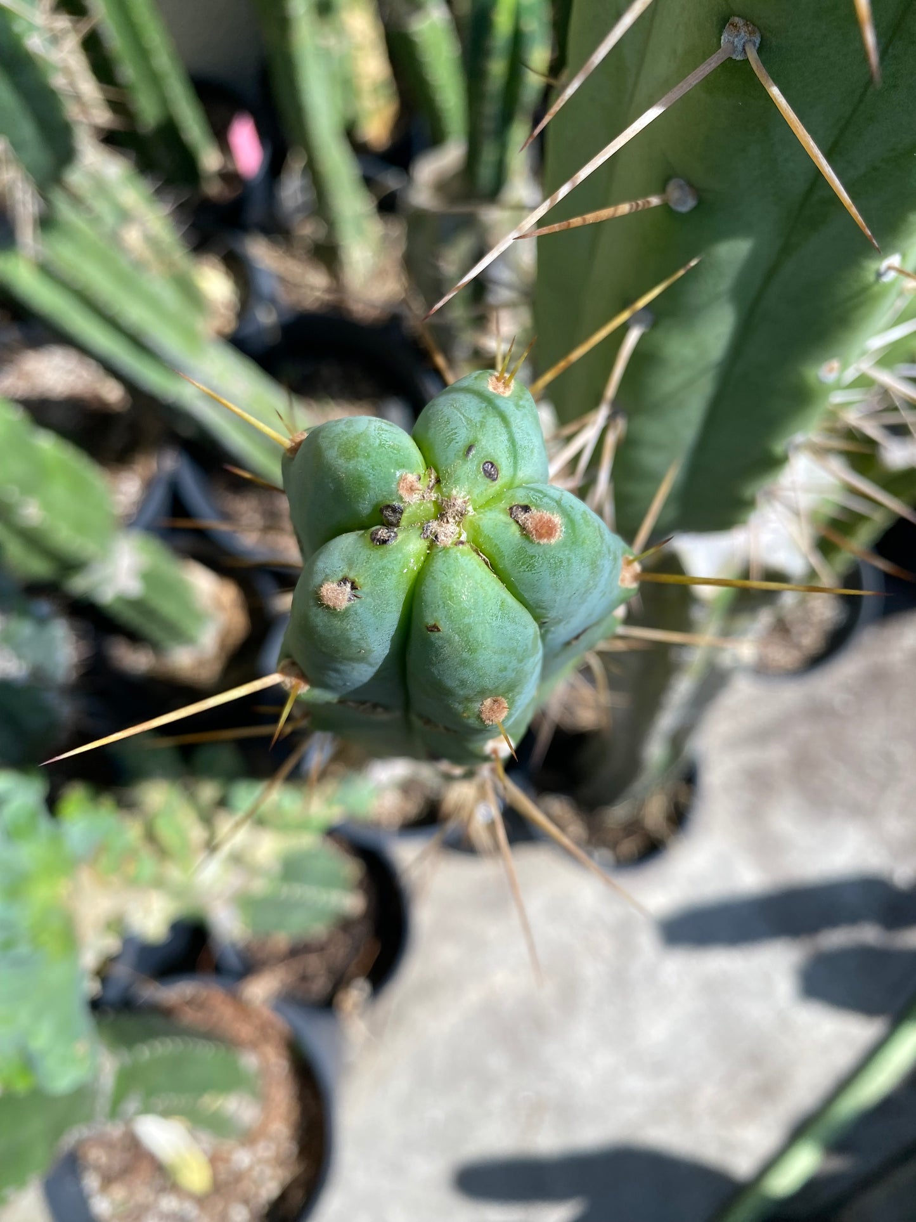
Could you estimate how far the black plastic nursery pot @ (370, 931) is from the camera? 74.7 cm
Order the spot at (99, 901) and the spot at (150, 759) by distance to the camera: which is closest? the spot at (99, 901)
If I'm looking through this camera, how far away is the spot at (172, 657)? 81.7 cm
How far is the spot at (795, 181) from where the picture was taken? 34.4 cm
